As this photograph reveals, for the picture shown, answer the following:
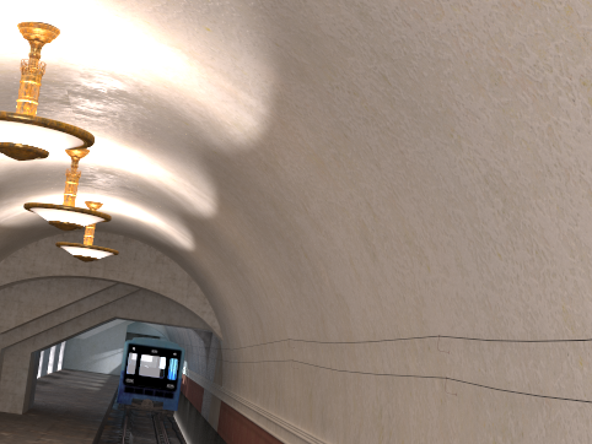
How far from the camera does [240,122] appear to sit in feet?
26.3

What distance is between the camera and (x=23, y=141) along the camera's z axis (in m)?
7.24

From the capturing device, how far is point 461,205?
5214 mm

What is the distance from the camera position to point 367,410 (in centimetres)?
848

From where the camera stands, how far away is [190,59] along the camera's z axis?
23.8 feet

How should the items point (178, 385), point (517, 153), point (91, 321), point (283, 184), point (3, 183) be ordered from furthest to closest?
point (178, 385) → point (91, 321) → point (3, 183) → point (283, 184) → point (517, 153)

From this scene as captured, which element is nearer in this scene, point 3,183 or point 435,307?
point 435,307

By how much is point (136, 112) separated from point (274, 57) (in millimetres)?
3732

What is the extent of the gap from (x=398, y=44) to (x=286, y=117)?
2327 mm

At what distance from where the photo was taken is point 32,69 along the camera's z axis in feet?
24.6

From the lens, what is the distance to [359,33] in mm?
4982

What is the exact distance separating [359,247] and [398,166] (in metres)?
1.79

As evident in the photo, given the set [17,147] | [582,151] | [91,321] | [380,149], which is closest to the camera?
[582,151]

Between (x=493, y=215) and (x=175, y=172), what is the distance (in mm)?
7295

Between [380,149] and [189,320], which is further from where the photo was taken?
[189,320]

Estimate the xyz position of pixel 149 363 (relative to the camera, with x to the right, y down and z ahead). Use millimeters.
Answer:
(-5162, 5000, 38015)

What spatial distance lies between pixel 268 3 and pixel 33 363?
20512 mm

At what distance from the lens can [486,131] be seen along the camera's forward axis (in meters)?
4.50

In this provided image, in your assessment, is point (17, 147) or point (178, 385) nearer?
point (17, 147)

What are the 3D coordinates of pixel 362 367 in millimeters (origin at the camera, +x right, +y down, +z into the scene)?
(514, 1132, 8566)

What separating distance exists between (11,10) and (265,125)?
1.90 metres

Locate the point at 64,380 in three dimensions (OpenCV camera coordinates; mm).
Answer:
(-9225, 6358, 42744)

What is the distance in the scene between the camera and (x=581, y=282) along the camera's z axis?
4.23 meters
